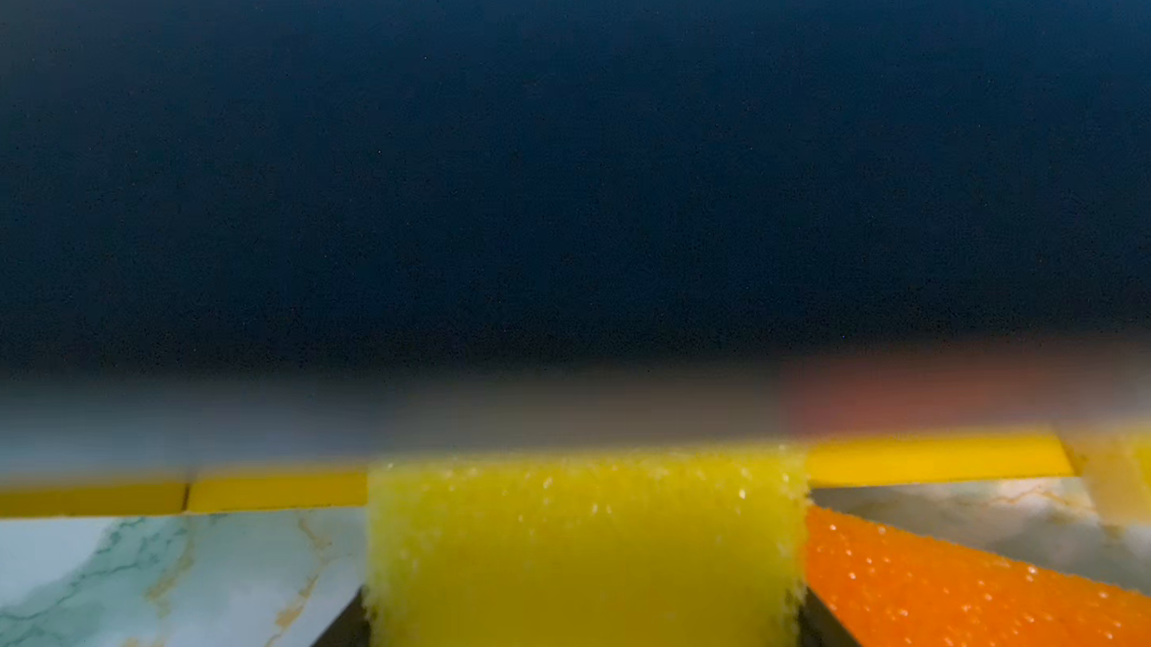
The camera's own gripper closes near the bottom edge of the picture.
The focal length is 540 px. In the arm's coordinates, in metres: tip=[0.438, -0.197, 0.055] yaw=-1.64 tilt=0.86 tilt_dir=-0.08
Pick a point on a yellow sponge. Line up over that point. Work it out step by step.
Yellow sponge: at (583, 559)
Going straight down, the gripper lands at: (574, 598)
Error right in the picture ~ 0.002 m
Error up in the picture ~ 0.007 m
Picture right, in the arm's axes = (cos(yaw), sin(yaw)) = (cos(-1.64), sin(-1.64)) = (-0.069, -0.998)
Picture up, in the arm's axes = (-sin(yaw), cos(yaw)) = (0.998, -0.069)
Move = error right * picture right + error up * picture up = 0.002 * (-0.069, -0.998) + 0.007 * (0.998, -0.069) = (0.007, -0.002) m
New position = tip + move = (0.438, -0.197) + (0.007, -0.002) = (0.445, -0.199) m
Distance to move = sqrt(0.007**2 + (-0.002)**2) = 0.007 m
Lined up before moving (within 0.02 m)? 0.007 < 0.02, so yes
